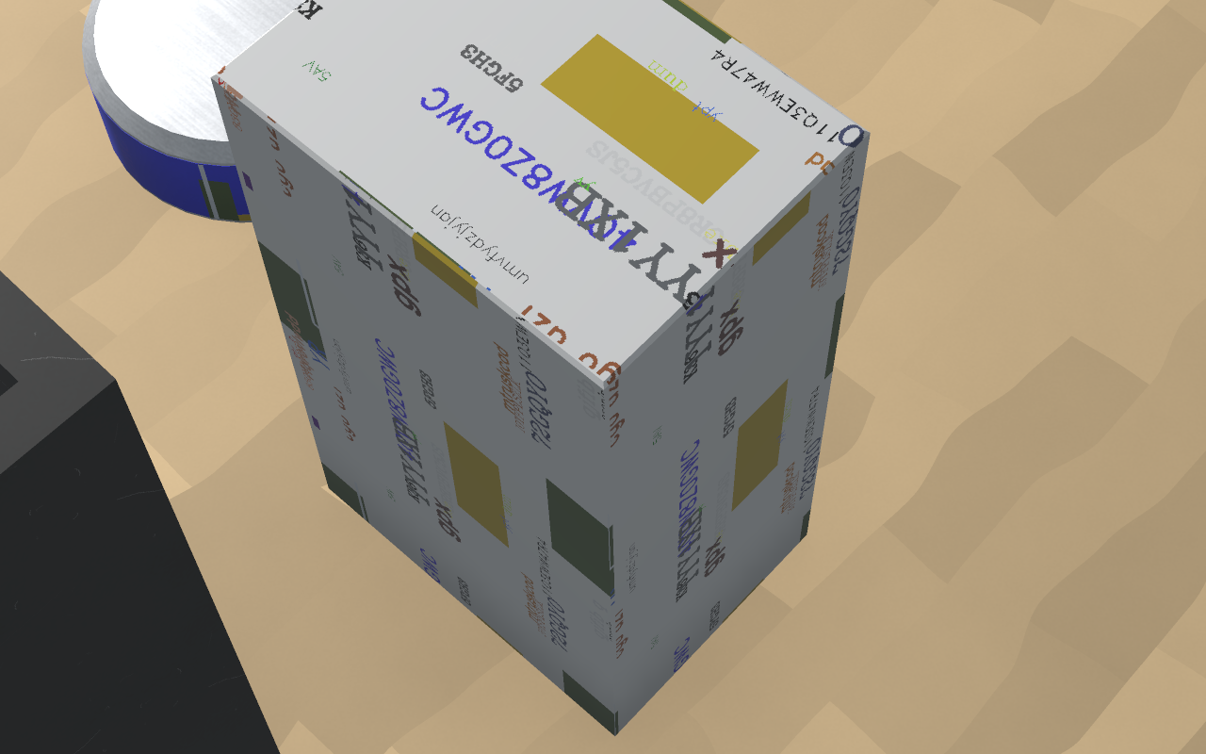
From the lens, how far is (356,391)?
45.4 cm

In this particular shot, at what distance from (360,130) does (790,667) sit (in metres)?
0.191

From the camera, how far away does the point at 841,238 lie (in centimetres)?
40.0

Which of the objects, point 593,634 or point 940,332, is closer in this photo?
point 593,634

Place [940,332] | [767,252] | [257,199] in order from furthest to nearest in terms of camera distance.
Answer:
[940,332], [257,199], [767,252]

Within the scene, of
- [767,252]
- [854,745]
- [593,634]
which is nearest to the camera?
[767,252]

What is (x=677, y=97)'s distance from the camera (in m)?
0.379

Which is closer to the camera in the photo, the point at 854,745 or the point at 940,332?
the point at 854,745

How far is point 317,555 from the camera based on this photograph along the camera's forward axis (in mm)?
521

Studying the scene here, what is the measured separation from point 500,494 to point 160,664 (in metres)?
0.093

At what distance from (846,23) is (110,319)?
216 mm

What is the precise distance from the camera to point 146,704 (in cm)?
36.6

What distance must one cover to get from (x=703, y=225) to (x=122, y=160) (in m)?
0.251

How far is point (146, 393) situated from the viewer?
1.785 ft

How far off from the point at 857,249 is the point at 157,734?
0.254 metres

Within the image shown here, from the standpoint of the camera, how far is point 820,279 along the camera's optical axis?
405mm

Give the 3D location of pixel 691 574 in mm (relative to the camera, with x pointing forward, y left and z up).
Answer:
(462, -19, -42)

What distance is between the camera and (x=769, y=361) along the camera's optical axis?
412 mm

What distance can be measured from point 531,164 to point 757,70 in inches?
1.75

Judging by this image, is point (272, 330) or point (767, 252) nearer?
point (767, 252)

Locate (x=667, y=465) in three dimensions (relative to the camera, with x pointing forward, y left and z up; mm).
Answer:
(403, -12, -16)

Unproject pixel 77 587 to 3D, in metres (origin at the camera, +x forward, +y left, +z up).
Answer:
(0.322, 0.079, -0.032)

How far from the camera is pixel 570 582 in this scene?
439 mm
